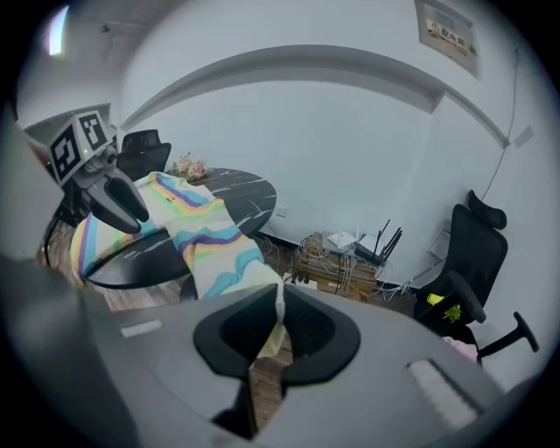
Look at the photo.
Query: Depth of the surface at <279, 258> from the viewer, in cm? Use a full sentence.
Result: Seen from the camera, the surface at <279, 258> lies at a depth of 112.5 cm.
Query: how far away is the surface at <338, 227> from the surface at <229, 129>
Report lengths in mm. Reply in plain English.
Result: Straight-line distance, the surface at <229, 129> to the surface at <338, 227>: 1145 mm.
